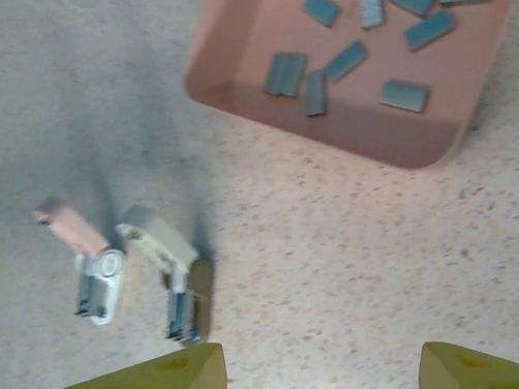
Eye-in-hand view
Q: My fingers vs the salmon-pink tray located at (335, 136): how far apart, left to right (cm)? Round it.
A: Right 1 centimeter.
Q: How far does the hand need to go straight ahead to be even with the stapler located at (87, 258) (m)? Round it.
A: About 0.20 meters.
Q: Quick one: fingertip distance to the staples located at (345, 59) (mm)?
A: About 204 millimeters.
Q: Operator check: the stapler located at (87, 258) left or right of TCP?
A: Left.
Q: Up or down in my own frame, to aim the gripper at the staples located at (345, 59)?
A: The gripper should go up.
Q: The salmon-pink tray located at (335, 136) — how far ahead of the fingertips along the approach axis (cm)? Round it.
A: About 18 centimeters.
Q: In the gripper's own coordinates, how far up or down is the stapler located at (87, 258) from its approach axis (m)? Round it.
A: The gripper should go 0.10 meters down.
